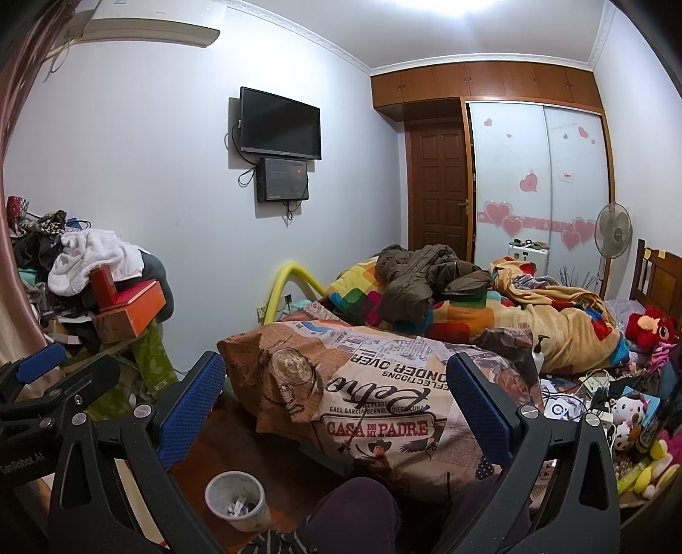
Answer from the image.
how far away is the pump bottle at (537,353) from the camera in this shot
about 0.61 m
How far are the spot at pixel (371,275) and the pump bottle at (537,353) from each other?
about 0.85 m
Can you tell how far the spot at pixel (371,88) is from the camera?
about 2.35 m
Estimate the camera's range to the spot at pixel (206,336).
about 1.40 m
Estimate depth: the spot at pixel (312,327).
about 0.95 m
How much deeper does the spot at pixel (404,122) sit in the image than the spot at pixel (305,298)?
about 0.83 m
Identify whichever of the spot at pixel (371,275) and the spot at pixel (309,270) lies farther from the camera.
the spot at pixel (309,270)
